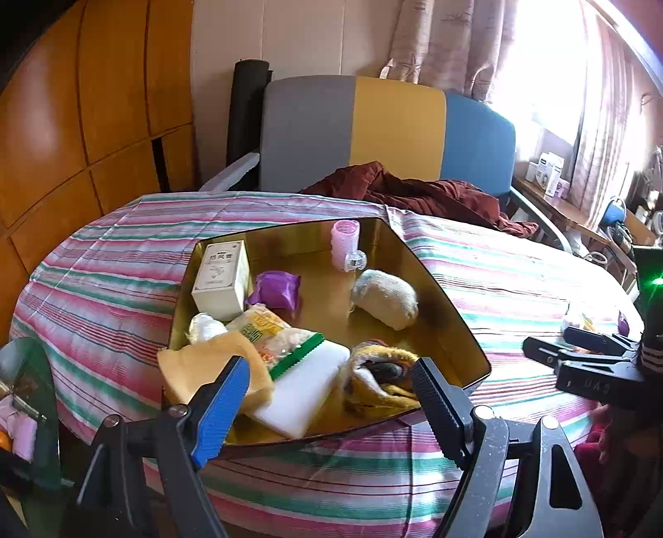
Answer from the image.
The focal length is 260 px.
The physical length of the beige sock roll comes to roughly 0.079 m.
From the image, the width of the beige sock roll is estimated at 0.053 m.
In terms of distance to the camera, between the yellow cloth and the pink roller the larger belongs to the pink roller.
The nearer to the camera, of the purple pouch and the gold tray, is the gold tray.
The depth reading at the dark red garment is 0.624 m.
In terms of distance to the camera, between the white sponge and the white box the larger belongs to the white box.
